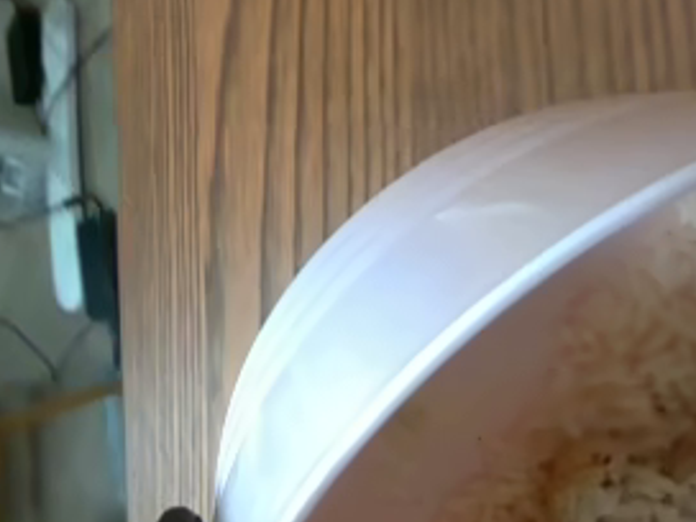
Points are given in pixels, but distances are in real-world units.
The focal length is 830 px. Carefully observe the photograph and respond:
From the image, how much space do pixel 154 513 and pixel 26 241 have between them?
5.145 feet

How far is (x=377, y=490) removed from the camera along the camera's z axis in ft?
0.392

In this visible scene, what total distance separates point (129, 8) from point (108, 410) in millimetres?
1361

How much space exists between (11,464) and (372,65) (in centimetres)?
176.2

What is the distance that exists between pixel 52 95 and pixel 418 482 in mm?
1729

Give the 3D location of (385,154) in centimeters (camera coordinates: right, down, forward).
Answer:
(1.1, -3.4, 27.5)

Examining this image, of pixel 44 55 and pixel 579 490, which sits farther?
pixel 44 55

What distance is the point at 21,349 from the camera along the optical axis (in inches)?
69.28

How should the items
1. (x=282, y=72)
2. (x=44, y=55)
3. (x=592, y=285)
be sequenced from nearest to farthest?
1. (x=592, y=285)
2. (x=282, y=72)
3. (x=44, y=55)

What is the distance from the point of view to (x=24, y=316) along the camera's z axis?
1.763 meters

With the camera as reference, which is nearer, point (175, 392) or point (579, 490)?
point (579, 490)

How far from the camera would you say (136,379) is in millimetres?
341

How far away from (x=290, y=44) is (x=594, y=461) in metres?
0.211

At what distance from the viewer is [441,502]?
0.123 metres

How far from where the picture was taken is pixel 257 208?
1.000 ft

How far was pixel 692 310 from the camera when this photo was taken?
114 millimetres

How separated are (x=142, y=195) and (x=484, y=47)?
15.6cm

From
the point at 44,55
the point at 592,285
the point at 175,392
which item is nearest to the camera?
the point at 592,285

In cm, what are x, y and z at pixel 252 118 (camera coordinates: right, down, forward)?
(-3.6, -5.3, 30.7)

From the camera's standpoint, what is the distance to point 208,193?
31.9 cm

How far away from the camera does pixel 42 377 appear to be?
172.2 cm

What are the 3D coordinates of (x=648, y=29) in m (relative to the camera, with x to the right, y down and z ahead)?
(0.077, -0.061, 0.231)

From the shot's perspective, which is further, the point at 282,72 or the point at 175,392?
the point at 175,392
